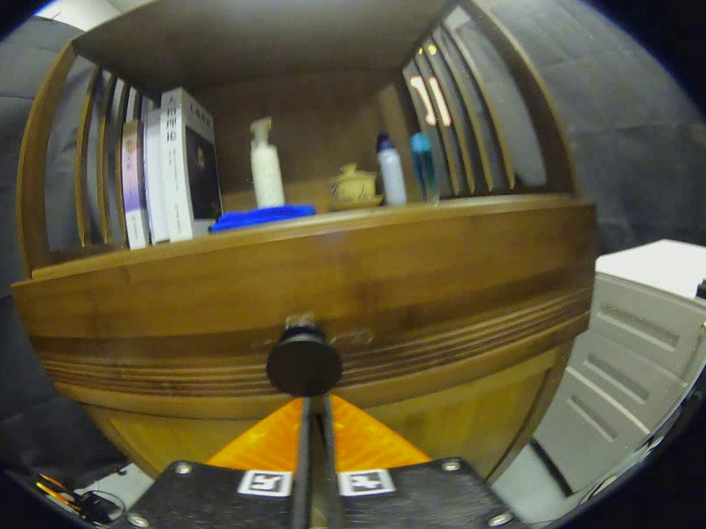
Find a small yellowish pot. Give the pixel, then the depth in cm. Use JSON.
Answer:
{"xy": [354, 184], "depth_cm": 40.4}

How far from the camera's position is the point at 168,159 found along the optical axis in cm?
30.6

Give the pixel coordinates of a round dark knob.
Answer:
(303, 363)

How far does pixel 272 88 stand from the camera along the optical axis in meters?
0.461

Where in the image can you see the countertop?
[448, 207]

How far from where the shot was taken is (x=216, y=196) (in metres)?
0.448

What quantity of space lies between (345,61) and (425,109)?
194mm

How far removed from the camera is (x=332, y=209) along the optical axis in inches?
17.03

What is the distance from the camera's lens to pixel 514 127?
26.9 centimetres

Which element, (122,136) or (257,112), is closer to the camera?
(122,136)

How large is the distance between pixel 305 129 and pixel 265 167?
0.551ft

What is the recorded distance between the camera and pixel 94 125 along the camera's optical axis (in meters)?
0.229

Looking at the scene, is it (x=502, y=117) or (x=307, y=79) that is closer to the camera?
(x=502, y=117)

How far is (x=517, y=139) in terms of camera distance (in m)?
0.273

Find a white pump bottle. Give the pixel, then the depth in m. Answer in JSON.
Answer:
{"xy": [266, 165], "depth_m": 0.392}

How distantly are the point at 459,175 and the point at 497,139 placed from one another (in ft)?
0.418

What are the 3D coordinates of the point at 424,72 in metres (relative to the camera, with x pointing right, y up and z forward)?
(0.145, 0.396, 0.402)

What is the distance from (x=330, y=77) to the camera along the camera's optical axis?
1.555 ft

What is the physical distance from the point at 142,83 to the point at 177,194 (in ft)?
1.057

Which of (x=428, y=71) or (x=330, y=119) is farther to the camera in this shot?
(x=330, y=119)

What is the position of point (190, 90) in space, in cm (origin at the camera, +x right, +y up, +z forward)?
(-31.7, 42.1, 42.1)
